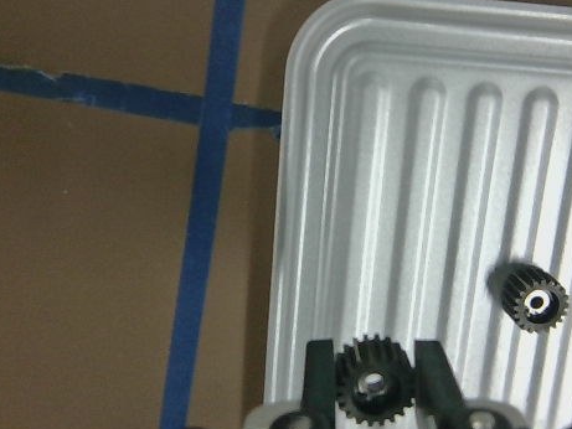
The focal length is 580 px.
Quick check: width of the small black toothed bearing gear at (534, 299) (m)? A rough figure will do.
0.02

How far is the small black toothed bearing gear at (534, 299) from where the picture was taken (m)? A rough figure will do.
0.21

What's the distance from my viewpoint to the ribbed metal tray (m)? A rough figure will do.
0.20

